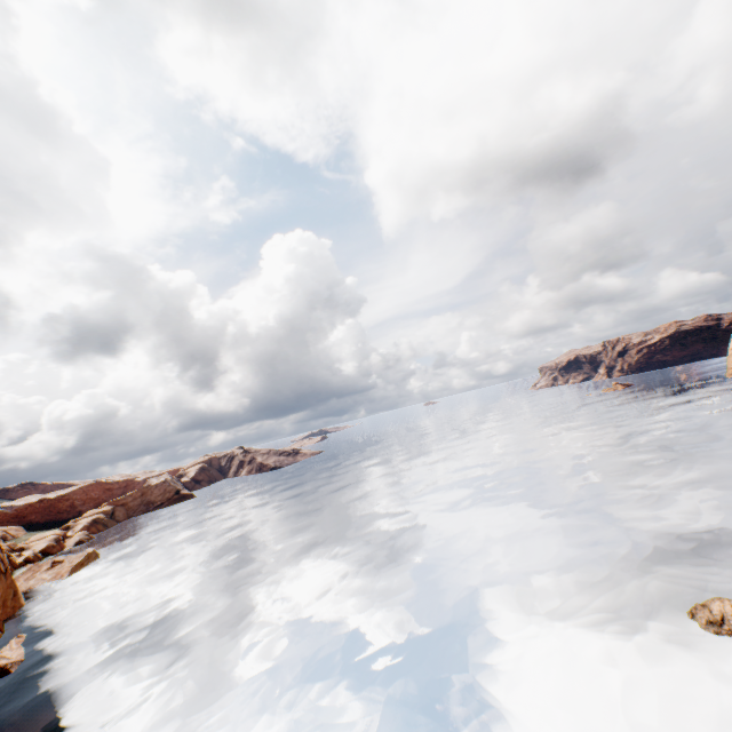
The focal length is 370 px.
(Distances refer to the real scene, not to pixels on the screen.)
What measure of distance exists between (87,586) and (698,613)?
61.1m

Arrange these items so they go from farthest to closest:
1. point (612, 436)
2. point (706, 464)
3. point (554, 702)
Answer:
point (612, 436) > point (706, 464) > point (554, 702)

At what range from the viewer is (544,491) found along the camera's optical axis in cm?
3862

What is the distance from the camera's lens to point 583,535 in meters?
27.2

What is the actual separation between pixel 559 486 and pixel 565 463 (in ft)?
29.6

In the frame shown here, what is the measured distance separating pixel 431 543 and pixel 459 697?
16903mm

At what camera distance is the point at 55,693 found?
24.1 m

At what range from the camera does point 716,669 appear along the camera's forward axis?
14.2m

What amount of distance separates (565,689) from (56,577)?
68.8 m

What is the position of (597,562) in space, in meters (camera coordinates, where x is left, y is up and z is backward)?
(-14.79, -12.53, -23.38)

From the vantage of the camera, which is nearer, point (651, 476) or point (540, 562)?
point (540, 562)

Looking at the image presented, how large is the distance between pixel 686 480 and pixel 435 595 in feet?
83.3

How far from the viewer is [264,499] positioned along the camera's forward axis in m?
75.6

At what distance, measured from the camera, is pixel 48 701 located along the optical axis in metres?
23.4

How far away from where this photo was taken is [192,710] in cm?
1934

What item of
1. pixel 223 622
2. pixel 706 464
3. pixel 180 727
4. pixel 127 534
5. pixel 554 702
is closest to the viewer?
pixel 554 702

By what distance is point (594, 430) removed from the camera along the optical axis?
61.2 metres

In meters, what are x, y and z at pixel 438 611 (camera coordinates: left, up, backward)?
(-4.46, -15.06, -22.47)

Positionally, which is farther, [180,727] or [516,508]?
[516,508]

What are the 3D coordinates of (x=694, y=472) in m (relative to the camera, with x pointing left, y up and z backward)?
(-30.04, -9.77, -33.44)

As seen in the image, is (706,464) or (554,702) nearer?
(554,702)

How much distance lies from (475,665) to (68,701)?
2537 cm

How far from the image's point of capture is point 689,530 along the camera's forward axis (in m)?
24.3
